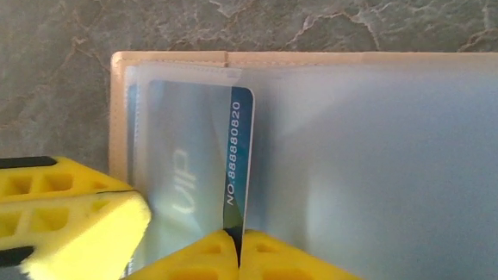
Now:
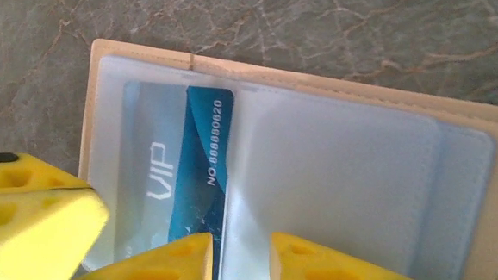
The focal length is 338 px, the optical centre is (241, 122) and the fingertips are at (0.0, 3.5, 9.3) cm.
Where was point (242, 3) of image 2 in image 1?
[273, 40]
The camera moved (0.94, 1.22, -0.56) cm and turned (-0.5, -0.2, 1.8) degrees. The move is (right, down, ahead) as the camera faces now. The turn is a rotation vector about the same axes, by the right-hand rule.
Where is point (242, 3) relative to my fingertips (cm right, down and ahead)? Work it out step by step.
Same point in image 1: (273, 40)
Lens distortion: small
With the camera's turn undone = (273, 40) rotated by (0.5, 0.2, -1.8) degrees = (272, 36)
Shift in y = 36 - 3 = 33 px
Pixels from centre = 36 - 122 = -86 px
Depth = (focal length × move down - pixels from centre × move ahead) / shift = (338 × 1.22 - (-86) × (-0.56)) / 33 = (412.36 - 48.16) / 33 = 364.2 / 33 = 11.0 cm
Right of the camera = (x - centre x) × depth / focal length = (242 - 241) × 11.0 / 338 = 0.0 cm
Down from the camera = (y - centre y) × depth / focal length = (3 - 122) × 11.0 / 338 = -3.9 cm
Offset = (right, down, depth) - fingertips = (0.0, -3.9, 11.0) - (0.0, 3.5, 9.3) = (0.0, -7.4, 1.7) cm
Between the fingers? no
